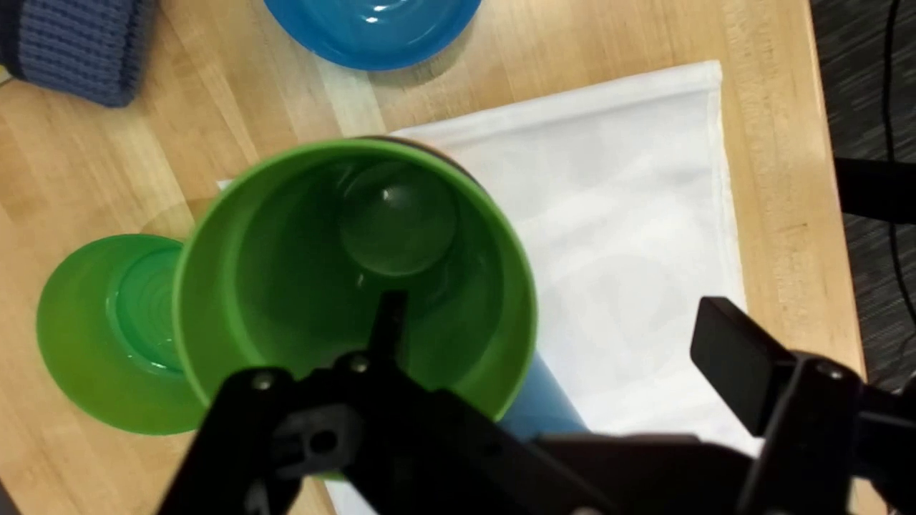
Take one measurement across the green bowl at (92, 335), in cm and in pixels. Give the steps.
Actual size ≈ 11.4 cm
Edges: (102, 238), (129, 431)
Size in pixels = √((129 − 102)² + (431 − 238)²) = 195 px
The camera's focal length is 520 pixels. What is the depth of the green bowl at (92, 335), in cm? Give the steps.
Depth = focal length × actual size ÷ size in pixels = 520 × 11.4 ÷ 195 = 30.4 cm
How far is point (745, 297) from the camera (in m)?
0.35
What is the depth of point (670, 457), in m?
0.09
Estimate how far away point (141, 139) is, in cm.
32.5
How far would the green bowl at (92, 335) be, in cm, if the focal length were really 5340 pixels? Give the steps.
Depth = focal length × actual size ÷ size in pixels = 5340 × 11.4 ÷ 195 = 312.2 cm
